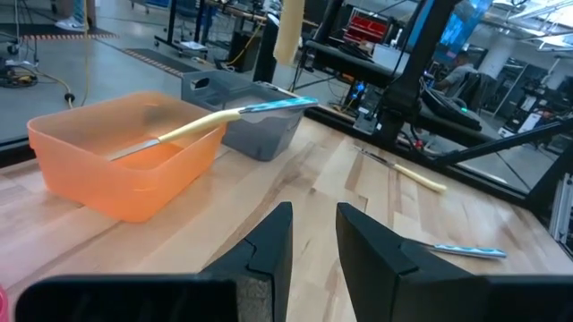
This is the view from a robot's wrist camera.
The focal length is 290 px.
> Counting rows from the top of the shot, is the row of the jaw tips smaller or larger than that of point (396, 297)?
The row number is smaller for the jaw tips.
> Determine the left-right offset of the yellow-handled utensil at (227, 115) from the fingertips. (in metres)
0.093 m left to line up with the yellow-handled utensil at (227, 115).
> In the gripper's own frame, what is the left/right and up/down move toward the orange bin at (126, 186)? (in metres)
Aligning the claw with the orange bin at (126, 186) in the end effector's frame takes 0.152 m left and 0.049 m down.
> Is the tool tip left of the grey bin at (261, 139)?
nope
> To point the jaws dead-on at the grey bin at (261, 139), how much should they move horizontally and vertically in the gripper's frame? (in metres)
To center the grey bin at (261, 139) on the tool axis, the gripper moves 0.054 m left and 0.064 m down.
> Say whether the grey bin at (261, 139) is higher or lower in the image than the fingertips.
In the image, the grey bin at (261, 139) appears higher than the fingertips.
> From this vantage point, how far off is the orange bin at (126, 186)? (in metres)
The depth is 0.252 m.
